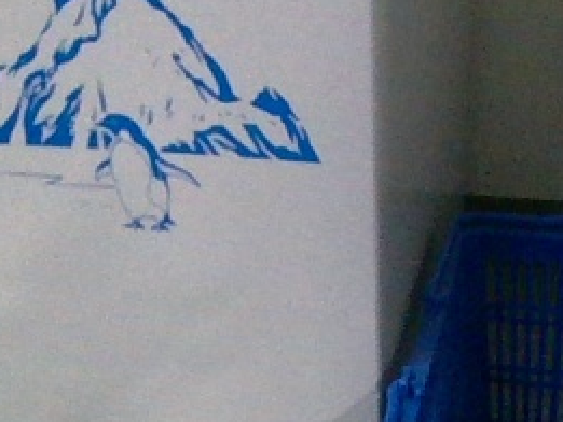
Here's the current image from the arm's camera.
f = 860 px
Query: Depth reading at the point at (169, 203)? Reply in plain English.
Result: Roughly 59.9 cm.
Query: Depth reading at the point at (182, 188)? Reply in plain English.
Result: Roughly 59.0 cm.
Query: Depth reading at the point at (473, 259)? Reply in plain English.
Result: Roughly 79.0 cm.
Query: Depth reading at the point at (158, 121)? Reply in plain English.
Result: Roughly 57.3 cm.
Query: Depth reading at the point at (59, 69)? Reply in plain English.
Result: Roughly 57.6 cm.
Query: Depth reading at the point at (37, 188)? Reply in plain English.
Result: Roughly 62.2 cm.
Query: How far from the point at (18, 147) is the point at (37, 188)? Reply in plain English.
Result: They're about 3.1 cm apart.
